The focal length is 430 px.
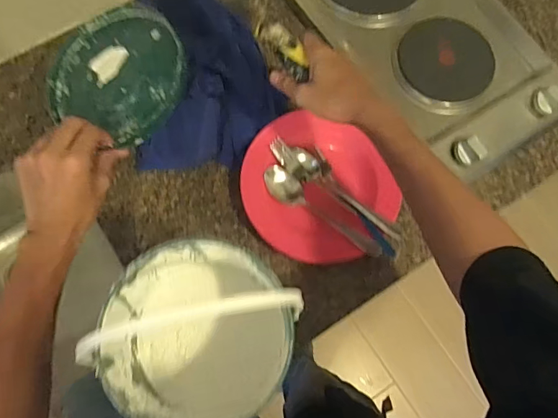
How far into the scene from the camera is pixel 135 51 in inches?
19.68

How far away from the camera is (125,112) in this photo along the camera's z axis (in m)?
0.484

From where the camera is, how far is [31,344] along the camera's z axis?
365 mm

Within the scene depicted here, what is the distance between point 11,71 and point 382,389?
1286 millimetres

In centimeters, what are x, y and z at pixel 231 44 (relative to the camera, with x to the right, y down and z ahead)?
(-6.7, -23.2, 61.4)

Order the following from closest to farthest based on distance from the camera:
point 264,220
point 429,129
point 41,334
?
point 41,334 < point 264,220 < point 429,129

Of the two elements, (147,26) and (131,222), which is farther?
(131,222)

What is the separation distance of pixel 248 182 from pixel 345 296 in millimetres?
205

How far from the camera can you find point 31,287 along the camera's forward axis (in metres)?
0.382

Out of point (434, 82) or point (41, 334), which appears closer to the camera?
point (41, 334)

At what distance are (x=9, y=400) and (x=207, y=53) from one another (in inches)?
18.71

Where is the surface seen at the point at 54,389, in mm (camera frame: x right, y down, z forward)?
(-277, 223, 518)

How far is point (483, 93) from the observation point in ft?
2.114

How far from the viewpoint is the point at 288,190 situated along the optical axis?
22.97 inches

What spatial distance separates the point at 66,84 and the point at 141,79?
107 mm

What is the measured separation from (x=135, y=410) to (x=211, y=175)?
1.116 feet

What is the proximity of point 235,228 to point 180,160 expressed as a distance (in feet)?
0.418

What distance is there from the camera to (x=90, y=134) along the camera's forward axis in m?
0.426

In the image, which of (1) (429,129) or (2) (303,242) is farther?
(1) (429,129)

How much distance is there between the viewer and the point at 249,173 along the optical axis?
58.9cm

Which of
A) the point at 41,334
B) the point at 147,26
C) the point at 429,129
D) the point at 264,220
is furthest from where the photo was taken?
the point at 429,129

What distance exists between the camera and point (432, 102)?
65.0 centimetres

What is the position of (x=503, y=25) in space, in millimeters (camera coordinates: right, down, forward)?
(344, -281, 669)
